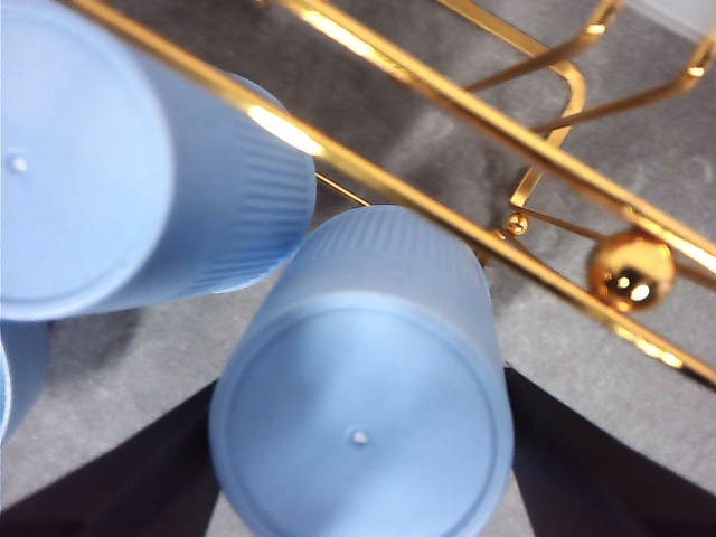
Now find how far pixel <341, 480> is from the cup at <364, 420>. (Unit: cm) Reply in plain English.
Answer: That's roughly 1.3 cm.
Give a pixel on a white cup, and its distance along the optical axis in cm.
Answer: I can't spot any white cup.
